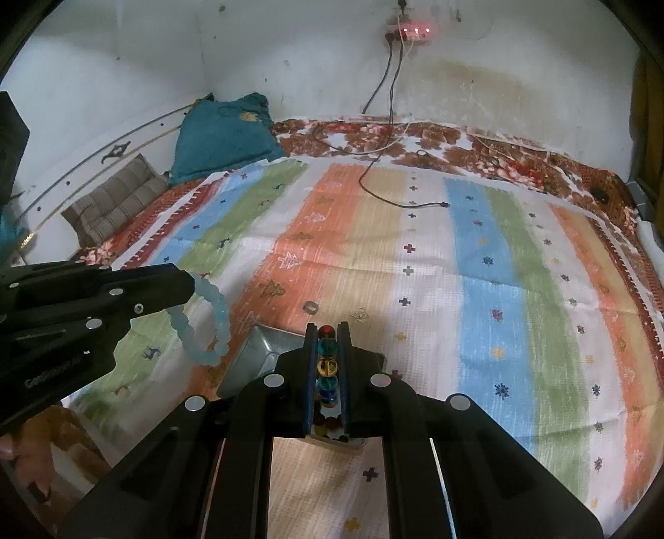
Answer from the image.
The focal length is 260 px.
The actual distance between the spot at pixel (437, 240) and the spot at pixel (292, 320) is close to 0.283 m.
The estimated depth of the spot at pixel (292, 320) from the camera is 0.329 m.
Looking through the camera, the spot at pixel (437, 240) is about 0.425 m away.
